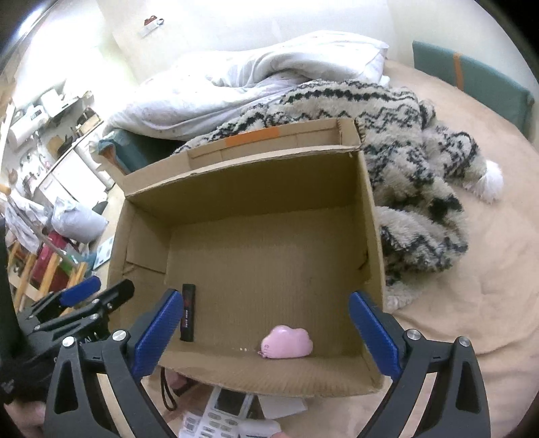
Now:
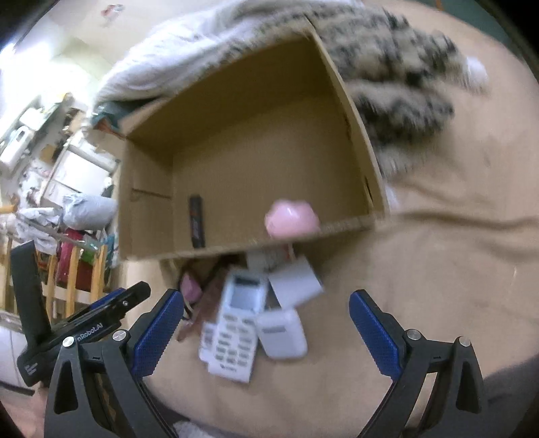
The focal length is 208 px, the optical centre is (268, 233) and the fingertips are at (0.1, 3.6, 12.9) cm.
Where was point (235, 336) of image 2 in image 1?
[218, 431]
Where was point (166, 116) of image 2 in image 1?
[172, 191]
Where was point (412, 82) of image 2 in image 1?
[435, 210]
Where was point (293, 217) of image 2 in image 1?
[288, 341]
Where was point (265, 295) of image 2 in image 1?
[250, 403]
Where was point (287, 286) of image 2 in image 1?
[274, 406]
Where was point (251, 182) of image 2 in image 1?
[251, 289]
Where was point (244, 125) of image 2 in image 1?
[254, 220]
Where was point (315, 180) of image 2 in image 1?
[317, 305]
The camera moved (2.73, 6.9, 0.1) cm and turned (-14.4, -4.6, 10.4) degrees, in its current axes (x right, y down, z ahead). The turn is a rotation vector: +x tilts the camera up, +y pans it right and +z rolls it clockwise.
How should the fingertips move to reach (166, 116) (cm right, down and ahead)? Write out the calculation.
In image 1: (172, 191)
Lens distortion: too large to triangulate
Depth by eye ~ 21.1 cm
Right of the camera ~ -13.1 cm
Down from the camera ~ -15.0 cm
From the fingertips = (right, down, depth) - fingertips = (-13.1, -15.0, 21.1) - (0.1, 3.6, 12.9) = (-13.2, -18.6, 8.2) cm
Between the fingers? no
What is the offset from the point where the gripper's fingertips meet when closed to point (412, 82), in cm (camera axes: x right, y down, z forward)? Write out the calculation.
In image 1: (435, 210)
Lens distortion: too large to triangulate
Depth by eye ~ 13.8 cm
Right of the camera ~ 15.7 cm
Down from the camera ~ -16.4 cm
From the fingertips = (right, down, depth) - fingertips = (15.7, -16.4, 13.8) - (0.1, 3.6, 12.9) = (15.6, -20.0, 0.9) cm
Between the fingers? no
